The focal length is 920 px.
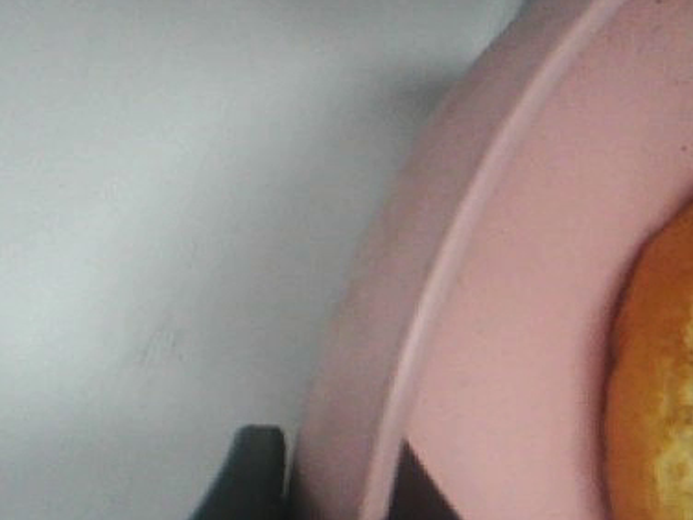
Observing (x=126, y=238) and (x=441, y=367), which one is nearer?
(x=441, y=367)

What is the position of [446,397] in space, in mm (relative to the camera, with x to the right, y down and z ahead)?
(15, 20, 136)

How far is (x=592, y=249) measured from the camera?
6.13 inches

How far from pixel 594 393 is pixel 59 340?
0.104 metres

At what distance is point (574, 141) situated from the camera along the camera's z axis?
14.6 centimetres

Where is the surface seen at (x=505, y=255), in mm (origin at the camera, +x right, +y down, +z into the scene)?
(25, -1, 143)

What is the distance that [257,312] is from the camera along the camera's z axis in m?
0.210

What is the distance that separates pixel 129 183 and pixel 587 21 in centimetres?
11.2

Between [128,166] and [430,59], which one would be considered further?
[430,59]

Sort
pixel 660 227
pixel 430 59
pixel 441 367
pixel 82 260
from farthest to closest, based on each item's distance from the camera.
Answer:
pixel 430 59 → pixel 82 260 → pixel 660 227 → pixel 441 367

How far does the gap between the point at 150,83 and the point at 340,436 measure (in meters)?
0.115

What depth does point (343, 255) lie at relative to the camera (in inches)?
8.70

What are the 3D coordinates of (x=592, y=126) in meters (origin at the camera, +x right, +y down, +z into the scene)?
(0.039, -0.021, 0.147)

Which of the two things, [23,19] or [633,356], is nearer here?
[633,356]

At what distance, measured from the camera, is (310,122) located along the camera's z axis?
0.692 ft

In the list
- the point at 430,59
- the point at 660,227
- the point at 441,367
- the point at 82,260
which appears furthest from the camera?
the point at 430,59

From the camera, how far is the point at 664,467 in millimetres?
142

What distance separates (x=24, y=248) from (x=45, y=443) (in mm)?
40

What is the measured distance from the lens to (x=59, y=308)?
7.23 inches

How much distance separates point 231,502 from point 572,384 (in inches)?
3.10

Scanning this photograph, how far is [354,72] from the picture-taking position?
21.6 centimetres

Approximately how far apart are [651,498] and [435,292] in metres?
0.072

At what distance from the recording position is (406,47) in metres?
0.223
